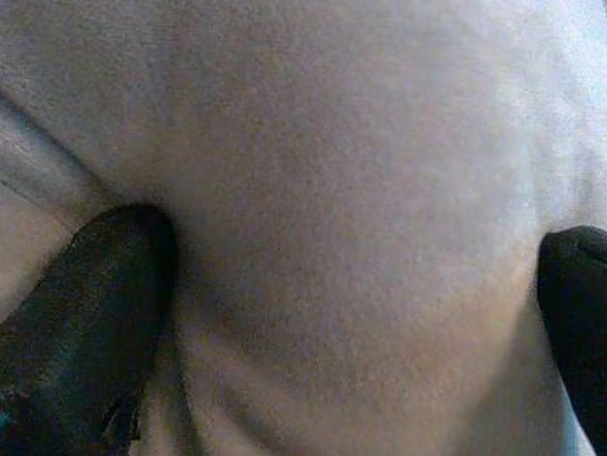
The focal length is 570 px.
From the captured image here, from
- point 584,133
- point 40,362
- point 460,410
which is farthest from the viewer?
point 584,133

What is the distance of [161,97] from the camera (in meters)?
0.079

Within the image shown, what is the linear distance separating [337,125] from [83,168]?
0.042 meters

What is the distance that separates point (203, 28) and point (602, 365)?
7.1 centimetres

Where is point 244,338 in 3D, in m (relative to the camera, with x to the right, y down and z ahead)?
(-0.009, 0.016, 0.084)

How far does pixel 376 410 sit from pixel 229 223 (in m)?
0.034

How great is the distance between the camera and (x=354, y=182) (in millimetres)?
74

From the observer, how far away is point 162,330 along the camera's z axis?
9.3 centimetres

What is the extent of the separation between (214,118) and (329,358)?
3.7cm

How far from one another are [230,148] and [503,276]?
0.144 ft

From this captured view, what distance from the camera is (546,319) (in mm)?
89

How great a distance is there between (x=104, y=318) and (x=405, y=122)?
0.046 metres

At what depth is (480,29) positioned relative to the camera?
79 mm

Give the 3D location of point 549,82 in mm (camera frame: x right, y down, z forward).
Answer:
(42, -25, 94)

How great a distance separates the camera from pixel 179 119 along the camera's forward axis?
8.0cm

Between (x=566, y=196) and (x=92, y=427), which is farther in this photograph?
(x=566, y=196)

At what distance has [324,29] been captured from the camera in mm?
70

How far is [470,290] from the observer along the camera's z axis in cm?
8.1

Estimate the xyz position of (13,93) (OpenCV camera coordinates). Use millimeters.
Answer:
(-41, -19, 79)

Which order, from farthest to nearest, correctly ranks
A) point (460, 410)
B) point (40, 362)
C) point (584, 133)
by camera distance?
point (584, 133)
point (460, 410)
point (40, 362)

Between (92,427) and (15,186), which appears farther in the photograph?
(15,186)

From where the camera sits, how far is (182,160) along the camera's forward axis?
0.269 feet

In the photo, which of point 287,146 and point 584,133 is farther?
point 584,133
